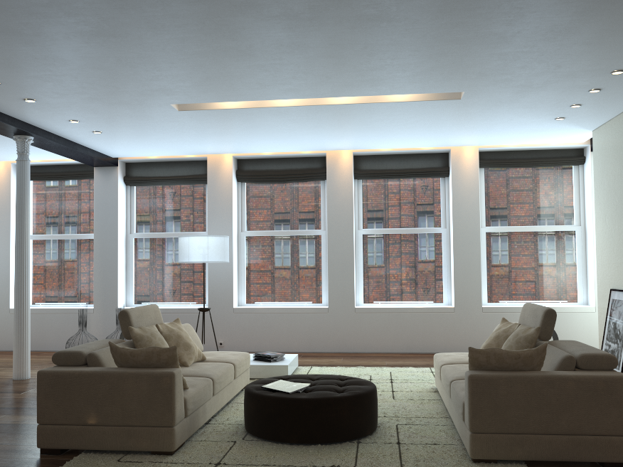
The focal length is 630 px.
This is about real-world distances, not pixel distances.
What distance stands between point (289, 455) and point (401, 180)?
6.18m

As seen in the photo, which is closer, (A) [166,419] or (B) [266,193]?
(A) [166,419]

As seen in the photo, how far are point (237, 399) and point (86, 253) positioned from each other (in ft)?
17.1

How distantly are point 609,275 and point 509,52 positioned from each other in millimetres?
3773

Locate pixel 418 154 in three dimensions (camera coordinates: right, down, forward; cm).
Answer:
(163, -120, 966)

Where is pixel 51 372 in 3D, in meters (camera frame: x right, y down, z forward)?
(-1.82, 0.97, 4.38)

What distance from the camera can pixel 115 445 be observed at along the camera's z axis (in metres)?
4.29

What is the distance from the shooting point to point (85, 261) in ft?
33.4

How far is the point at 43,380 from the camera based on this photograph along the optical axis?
14.3 ft

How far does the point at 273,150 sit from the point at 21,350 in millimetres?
4290

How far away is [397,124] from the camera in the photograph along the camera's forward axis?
7.67m

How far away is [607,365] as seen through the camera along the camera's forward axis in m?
4.18

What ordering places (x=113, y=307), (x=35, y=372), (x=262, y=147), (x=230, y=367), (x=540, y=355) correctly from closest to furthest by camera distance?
(x=540, y=355) < (x=230, y=367) < (x=35, y=372) < (x=262, y=147) < (x=113, y=307)

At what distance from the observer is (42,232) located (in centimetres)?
1033

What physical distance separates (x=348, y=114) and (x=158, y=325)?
313 cm

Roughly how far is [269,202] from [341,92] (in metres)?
3.97

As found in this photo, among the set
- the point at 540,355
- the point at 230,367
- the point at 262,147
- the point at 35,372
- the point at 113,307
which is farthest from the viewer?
the point at 113,307

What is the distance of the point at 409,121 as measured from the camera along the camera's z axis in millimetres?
7483

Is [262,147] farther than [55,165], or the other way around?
[55,165]

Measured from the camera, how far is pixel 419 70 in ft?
18.1

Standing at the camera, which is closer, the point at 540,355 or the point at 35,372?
the point at 540,355

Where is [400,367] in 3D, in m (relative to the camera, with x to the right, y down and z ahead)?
(1.10, 1.67, 7.85)

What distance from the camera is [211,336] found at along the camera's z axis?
9.57 m
